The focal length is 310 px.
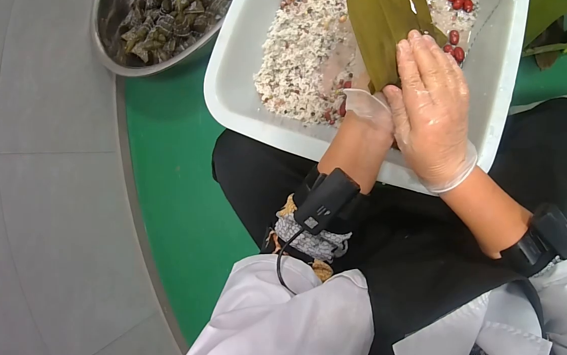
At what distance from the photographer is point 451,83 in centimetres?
25.5

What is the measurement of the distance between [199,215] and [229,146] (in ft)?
2.259

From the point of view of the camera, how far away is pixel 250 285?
29.3 centimetres

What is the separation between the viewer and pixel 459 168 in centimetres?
27.6

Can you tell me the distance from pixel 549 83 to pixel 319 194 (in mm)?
819

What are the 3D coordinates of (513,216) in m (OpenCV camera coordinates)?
(0.239, 0.046, 0.261)

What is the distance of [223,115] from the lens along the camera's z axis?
42.2 centimetres

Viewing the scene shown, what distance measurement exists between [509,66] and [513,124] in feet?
0.470

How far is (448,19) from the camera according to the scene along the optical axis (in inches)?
17.31

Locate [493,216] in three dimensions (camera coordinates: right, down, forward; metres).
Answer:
(0.214, 0.045, 0.267)

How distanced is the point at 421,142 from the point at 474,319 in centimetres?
16.8

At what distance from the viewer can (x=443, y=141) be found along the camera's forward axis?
0.261 meters

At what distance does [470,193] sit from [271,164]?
25.7 centimetres

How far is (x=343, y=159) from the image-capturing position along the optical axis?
1.048ft

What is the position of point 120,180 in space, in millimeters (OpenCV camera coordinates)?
(-627, 21, 1066)

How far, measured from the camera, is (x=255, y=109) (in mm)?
496

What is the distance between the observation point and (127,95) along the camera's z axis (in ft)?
3.563

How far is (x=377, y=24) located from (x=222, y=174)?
0.981ft
